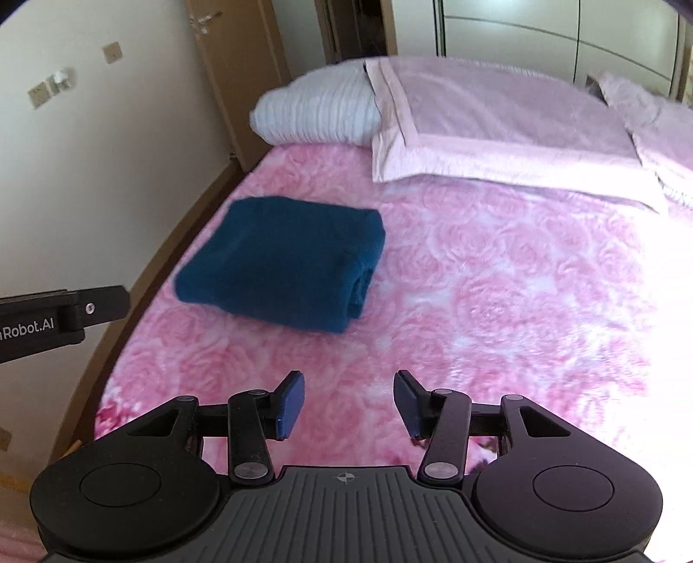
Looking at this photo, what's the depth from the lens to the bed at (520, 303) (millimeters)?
416 mm.
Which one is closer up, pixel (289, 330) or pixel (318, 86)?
Pixel (289, 330).
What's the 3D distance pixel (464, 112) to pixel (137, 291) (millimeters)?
1365 mm.
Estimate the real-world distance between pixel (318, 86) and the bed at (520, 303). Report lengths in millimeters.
693 mm.
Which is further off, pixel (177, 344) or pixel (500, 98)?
Pixel (500, 98).
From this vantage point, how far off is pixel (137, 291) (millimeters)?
1180 mm.
